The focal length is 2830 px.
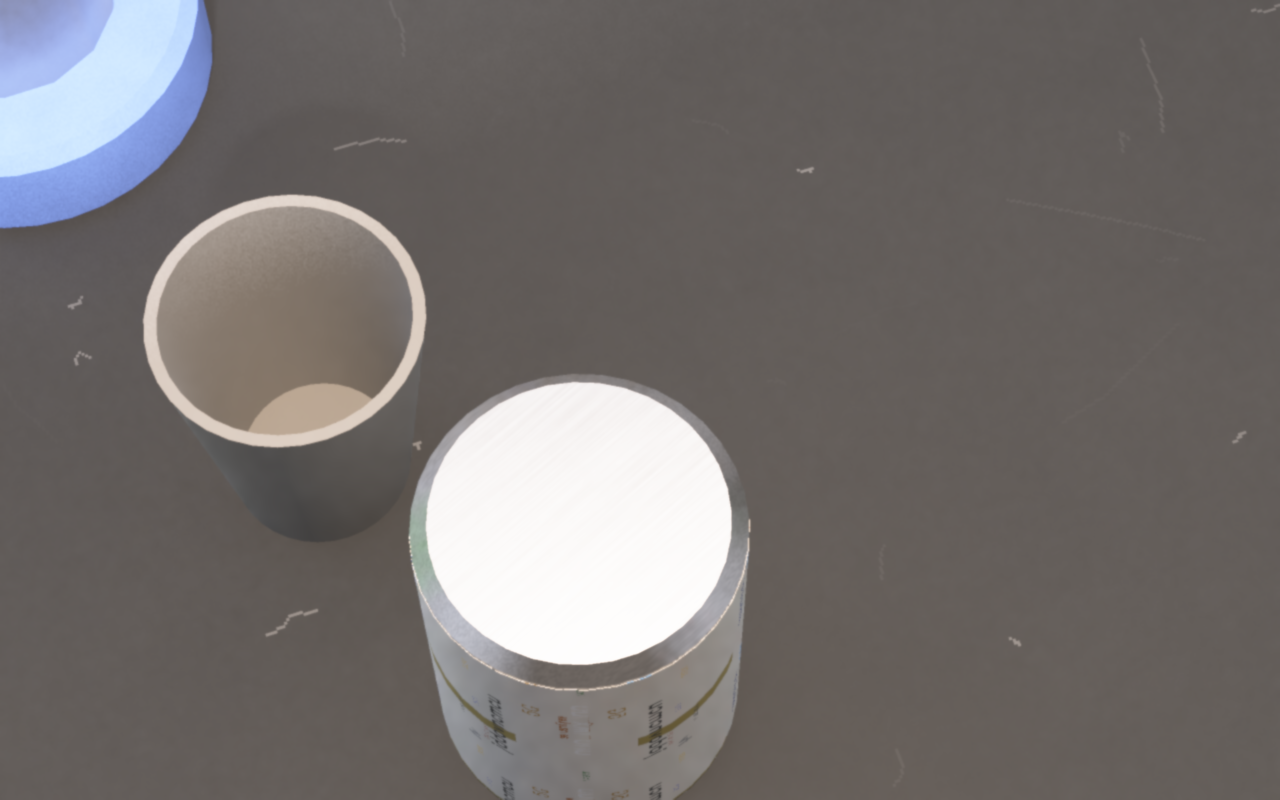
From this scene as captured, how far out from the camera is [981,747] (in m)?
0.704

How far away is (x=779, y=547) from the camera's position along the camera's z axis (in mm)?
727

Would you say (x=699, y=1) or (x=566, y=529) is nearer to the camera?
(x=566, y=529)

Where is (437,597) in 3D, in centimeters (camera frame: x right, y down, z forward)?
(-4.3, 4.2, 60.6)

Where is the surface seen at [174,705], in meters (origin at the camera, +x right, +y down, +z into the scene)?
(-0.117, 0.077, 0.710)

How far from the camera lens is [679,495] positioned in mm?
614

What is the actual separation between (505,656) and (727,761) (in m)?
0.120

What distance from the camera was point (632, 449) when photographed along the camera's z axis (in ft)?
2.028

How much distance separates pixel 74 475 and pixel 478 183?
0.135m

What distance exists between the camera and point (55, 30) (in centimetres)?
73.0

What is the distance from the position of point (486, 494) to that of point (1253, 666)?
21.7 centimetres

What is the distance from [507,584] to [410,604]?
12.0 centimetres

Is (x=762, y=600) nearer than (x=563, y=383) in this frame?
No

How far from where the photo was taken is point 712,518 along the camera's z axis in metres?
0.611

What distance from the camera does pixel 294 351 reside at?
0.728m

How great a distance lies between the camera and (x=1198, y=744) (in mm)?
704
